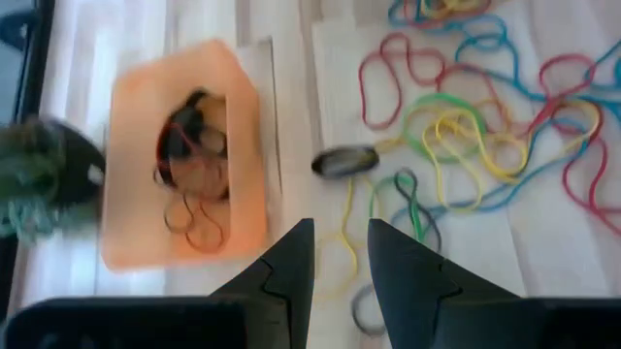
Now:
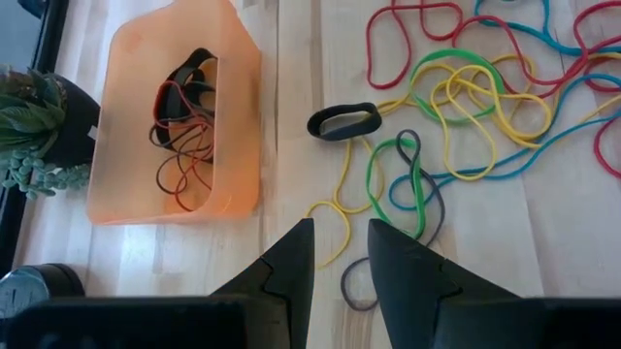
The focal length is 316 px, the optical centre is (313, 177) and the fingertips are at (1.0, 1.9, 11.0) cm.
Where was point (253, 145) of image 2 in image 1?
[259, 182]
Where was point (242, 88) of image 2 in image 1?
[245, 127]
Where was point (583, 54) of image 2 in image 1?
[549, 101]
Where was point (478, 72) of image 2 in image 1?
[462, 114]
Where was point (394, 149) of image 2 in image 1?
[392, 185]
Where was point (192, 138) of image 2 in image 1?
[196, 177]
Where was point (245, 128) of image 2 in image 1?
[252, 169]
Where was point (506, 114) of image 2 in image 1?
[488, 153]
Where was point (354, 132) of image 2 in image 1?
[355, 169]
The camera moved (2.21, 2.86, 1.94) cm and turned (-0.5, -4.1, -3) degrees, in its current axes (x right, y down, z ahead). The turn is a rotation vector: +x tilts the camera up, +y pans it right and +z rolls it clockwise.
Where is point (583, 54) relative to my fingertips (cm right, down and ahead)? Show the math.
In image 1: (549, 101)
Lens distortion: small
Without the rotation = (549, 101) rotated by (0.5, 4.1, 3) degrees = (591, 107)
Disparity in y = 107 − 54 = 53 px
Pixels from centre = 107 − 177 = -70 px
Depth = (focal length × move down − pixels from centre × move ahead) ÷ disparity = (316 × 2.86 − (-70) × 1.94) ÷ 53 = (903.76 − (-135.8)) ÷ 53 = 1039.56 ÷ 53 = 19.6 cm
Right of the camera ≈ 17.0 cm
Down from the camera ≈ -7.7 cm
Offset = (right, down, depth) − fingertips = (17.0, -7.7, 19.6) − (1.0, 1.9, 11.0) = (16.0, -9.6, 8.6) cm
Between the fingers? no
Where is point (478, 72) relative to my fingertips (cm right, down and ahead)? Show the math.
In image 1: (462, 114)
Lens distortion: small
Without the rotation = (462, 114) rotated by (0.5, 4.1, 3) degrees = (494, 117)
Disparity in y = 117 − 72 = 45 px
Pixels from centre = 117 − 177 = -60 px
Depth = (focal length × move down − pixels from centre × move ahead) ÷ disparity = (316 × 2.86 − (-60) × 1.94) ÷ 45 = (903.76 − (-116.4)) ÷ 45 = 1020.16 ÷ 45 = 22.7 cm
Right of the camera ≈ 12.0 cm
Down from the camera ≈ -7.7 cm
Offset = (right, down, depth) − fingertips = (12.0, -7.7, 22.7) − (1.0, 1.9, 11.0) = (11.0, -9.6, 11.7) cm
Between the fingers? no
